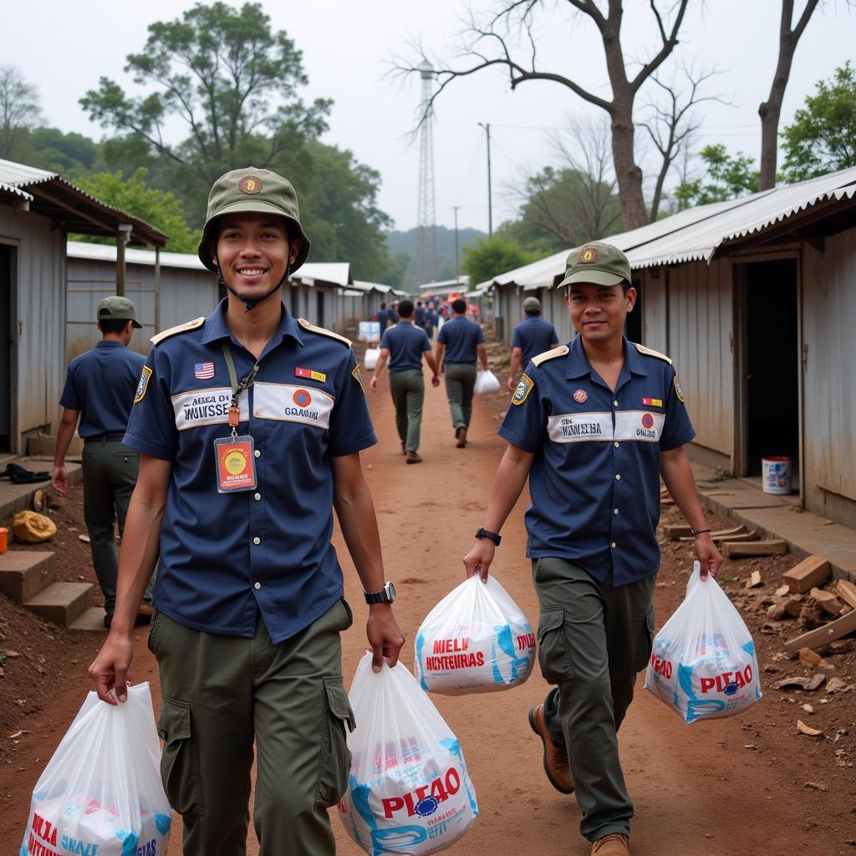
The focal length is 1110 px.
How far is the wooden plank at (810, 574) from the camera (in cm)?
700.8
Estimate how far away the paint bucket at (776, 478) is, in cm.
996.1
